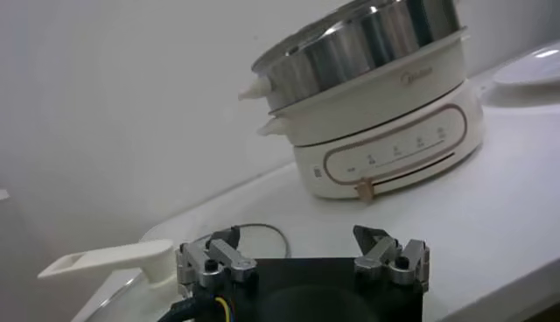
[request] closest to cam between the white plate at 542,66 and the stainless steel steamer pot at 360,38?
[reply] The stainless steel steamer pot.
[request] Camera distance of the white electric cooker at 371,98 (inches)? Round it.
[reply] Roughly 12 inches.
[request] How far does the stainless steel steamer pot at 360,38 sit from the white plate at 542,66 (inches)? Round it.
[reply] Roughly 20 inches.
